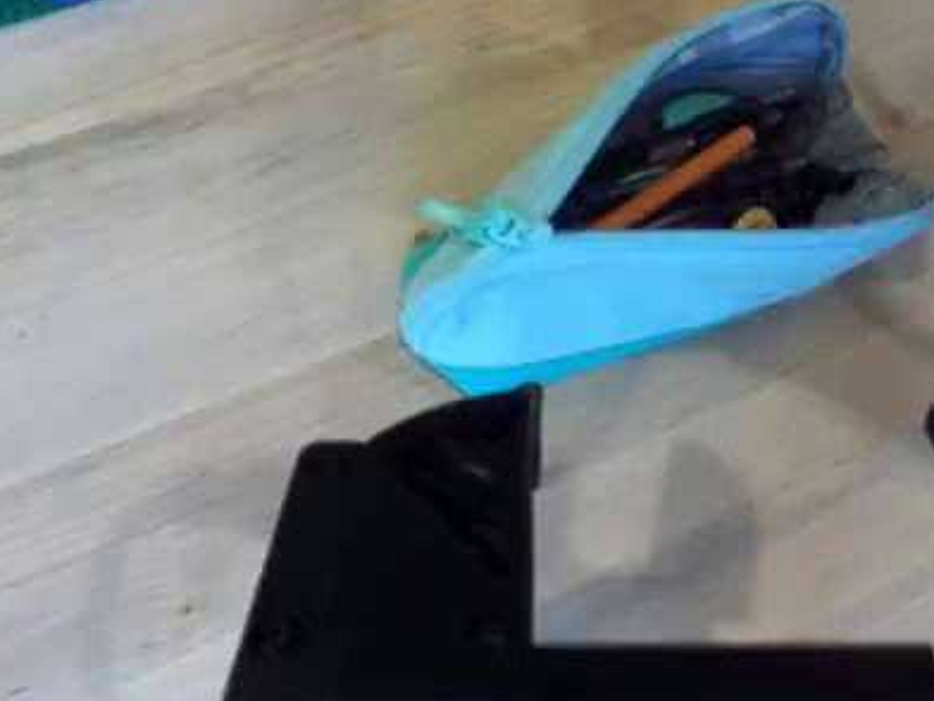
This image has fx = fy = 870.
Judging from the image, the bag at pixel (534,301) is about 228 mm long.
The depth of the orange pen is 385 mm.
From the look of it, the bag at pixel (534,301) is 340 mm from the camera.
